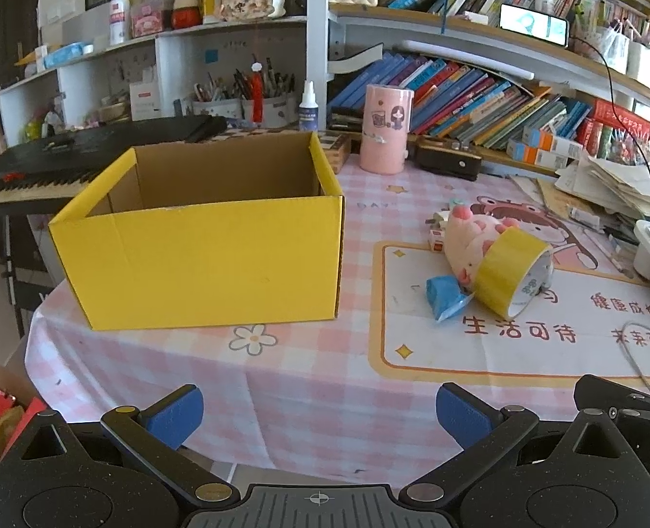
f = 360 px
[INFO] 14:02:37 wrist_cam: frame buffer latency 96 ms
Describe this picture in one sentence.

A robot gripper faces a table with a pink checked cloth, which holds an open yellow box, a roll of tape, a pink plush and a small blue packet, with shelves of books behind.

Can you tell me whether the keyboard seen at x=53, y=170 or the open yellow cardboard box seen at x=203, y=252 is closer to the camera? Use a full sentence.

Measured from the camera, the closer of the keyboard seen at x=53, y=170 and the open yellow cardboard box seen at x=203, y=252 is the open yellow cardboard box.

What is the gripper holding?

Nothing; it is empty.

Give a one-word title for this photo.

Tabletop

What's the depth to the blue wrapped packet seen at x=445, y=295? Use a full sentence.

The distance from the camera to the blue wrapped packet seen at x=445, y=295 is 0.321 metres.

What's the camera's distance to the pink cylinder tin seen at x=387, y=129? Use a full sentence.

The pink cylinder tin seen at x=387, y=129 sits 0.593 metres from the camera.

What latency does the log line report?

The log line reports a latency of 96 ms.

